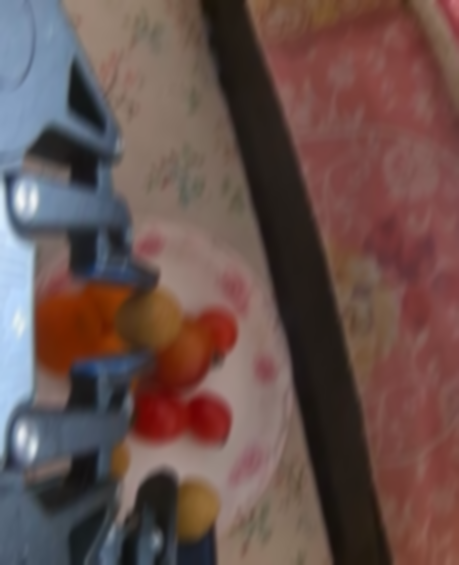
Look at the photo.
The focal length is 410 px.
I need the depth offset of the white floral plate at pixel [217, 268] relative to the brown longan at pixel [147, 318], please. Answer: 11.0 cm
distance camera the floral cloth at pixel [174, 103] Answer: 28.9 cm
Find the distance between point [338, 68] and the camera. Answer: 27.3 cm
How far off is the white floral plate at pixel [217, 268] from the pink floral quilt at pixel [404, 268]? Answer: 12.5 cm
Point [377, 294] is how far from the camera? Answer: 27.0 cm
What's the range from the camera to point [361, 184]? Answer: 27.1 cm
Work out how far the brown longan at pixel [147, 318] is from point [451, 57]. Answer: 26.0 cm
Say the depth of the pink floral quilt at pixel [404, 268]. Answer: 26.1 cm
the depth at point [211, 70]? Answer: 32.1 cm
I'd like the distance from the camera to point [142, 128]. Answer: 26.7 cm
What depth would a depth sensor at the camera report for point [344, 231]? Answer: 27.9 cm
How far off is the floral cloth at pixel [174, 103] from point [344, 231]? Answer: 15.7 cm
